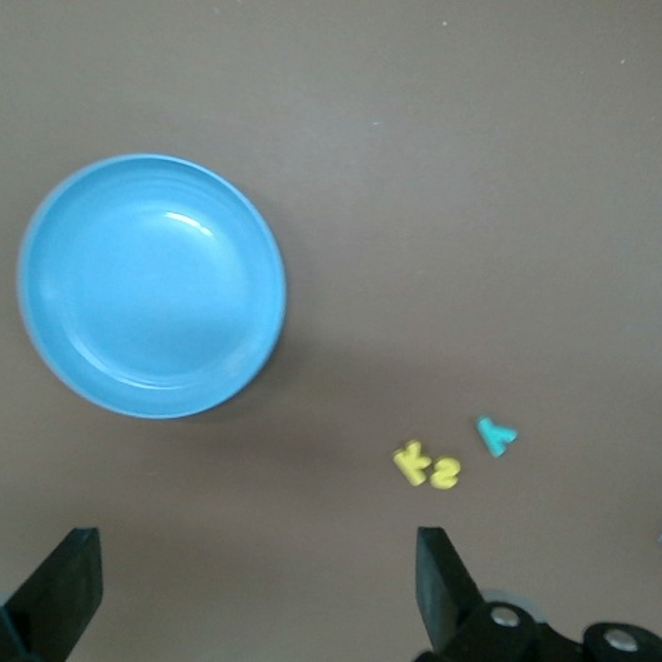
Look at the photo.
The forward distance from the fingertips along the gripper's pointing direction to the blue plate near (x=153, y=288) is 26.0 centimetres.
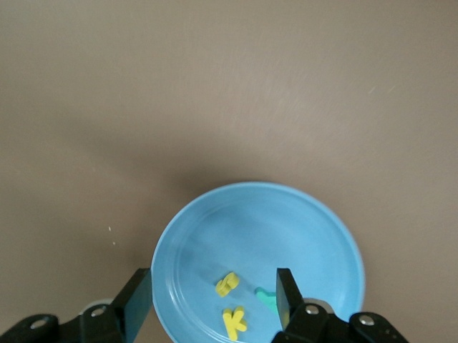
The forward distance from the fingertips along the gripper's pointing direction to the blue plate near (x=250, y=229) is 10.5 centimetres.
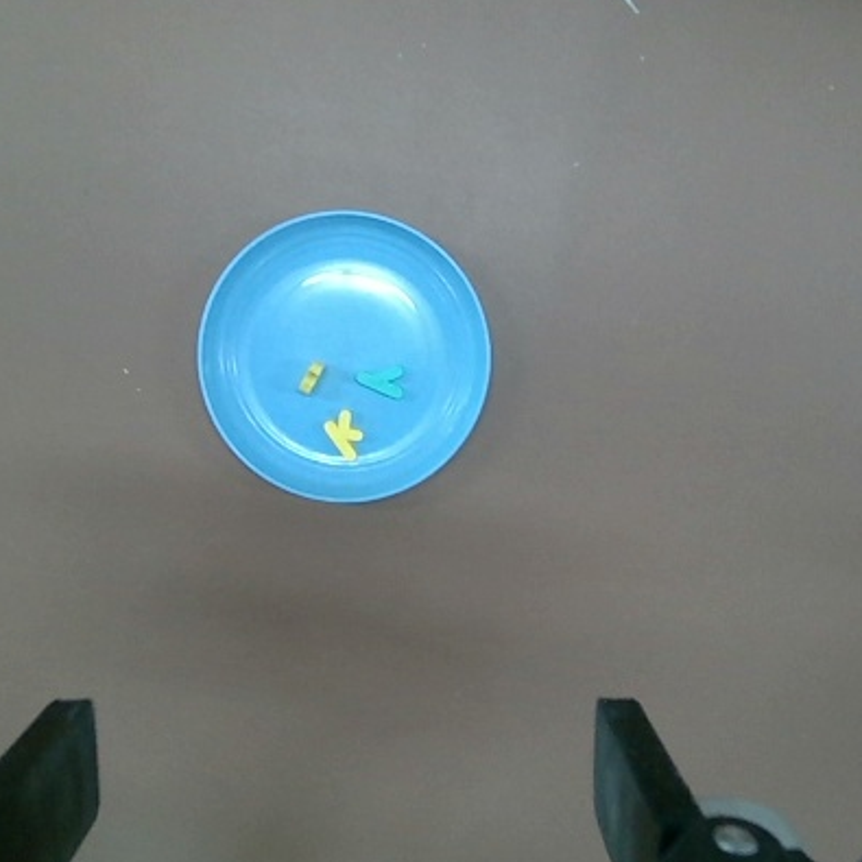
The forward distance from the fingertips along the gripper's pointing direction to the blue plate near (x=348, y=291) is 43.3 centimetres.
